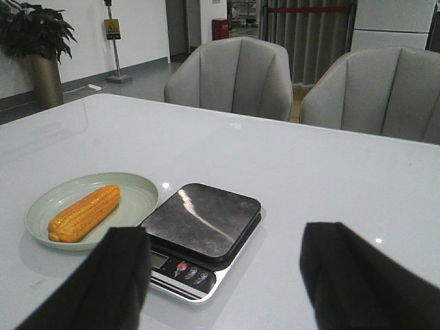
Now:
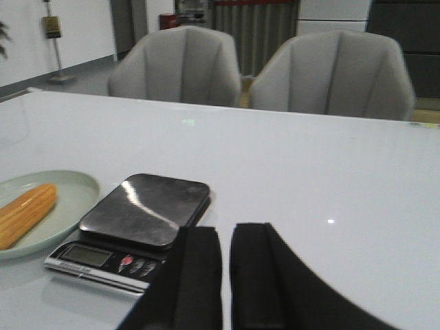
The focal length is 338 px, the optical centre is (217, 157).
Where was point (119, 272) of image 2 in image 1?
[175, 277]
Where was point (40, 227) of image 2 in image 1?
[104, 226]
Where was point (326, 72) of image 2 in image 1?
[383, 90]
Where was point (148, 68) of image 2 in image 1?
[202, 76]
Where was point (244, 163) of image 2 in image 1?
[293, 180]
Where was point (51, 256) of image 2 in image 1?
hidden
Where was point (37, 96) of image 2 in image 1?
[98, 98]
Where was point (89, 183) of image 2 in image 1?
[148, 188]
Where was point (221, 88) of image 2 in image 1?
[273, 100]
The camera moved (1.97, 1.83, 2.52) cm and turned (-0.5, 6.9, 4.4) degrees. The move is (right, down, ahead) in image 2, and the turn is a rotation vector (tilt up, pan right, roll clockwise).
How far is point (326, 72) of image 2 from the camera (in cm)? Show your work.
In image 1: (383, 90)
Lens distortion: small
Corrected for the turn = (383, 90) rotated by (0.5, -6.9, -4.4) degrees = (330, 80)
Shift in y = 80 - 72 = 8 px, too small to triangulate
Depth ≈ 111.0 cm
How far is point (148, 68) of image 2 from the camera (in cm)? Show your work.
In image 1: (202, 76)
Lens distortion: small
Corrected for the turn = (202, 76) rotated by (0.5, -6.9, -4.4) degrees = (154, 75)
Shift in y = 75 - 68 = 7 px, too small to triangulate
Depth ≈ 125.2 cm
